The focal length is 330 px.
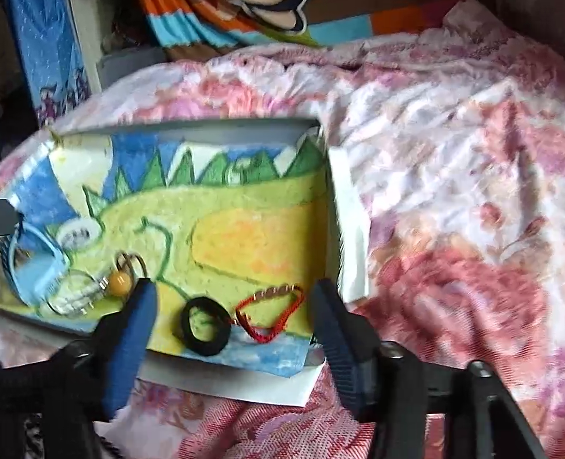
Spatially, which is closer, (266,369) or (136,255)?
(266,369)

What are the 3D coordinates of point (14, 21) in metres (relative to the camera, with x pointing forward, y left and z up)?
(0.644, 0.865, 0.685)

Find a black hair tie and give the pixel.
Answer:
(203, 324)

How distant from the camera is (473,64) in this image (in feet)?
2.674

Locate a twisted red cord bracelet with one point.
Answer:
(271, 311)

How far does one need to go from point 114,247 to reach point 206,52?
107.3 cm

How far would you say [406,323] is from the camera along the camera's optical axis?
0.187 metres

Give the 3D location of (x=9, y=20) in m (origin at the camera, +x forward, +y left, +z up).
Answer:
(0.637, 0.886, 0.695)

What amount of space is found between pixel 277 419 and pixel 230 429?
3.1 cm

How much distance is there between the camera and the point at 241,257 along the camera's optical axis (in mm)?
249

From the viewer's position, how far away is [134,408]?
0.173 m

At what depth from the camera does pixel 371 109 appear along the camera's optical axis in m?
0.551

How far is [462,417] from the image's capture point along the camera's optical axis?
0.060 m

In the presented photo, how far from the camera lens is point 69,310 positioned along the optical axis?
0.211 meters

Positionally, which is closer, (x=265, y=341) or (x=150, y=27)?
(x=265, y=341)

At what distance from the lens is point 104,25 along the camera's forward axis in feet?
3.729

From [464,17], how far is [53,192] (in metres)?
1.470

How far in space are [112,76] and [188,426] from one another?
146.5 cm

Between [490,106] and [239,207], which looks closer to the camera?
[239,207]
